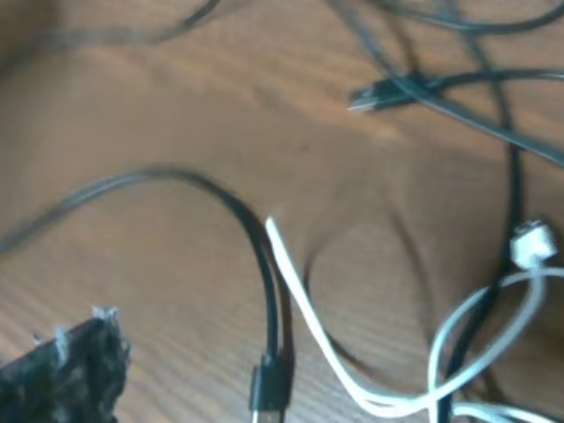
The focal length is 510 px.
the small USB plug at (270, 378) left-right relation to gripper = Left
the small USB plug at (270, 378) depth value = 9in
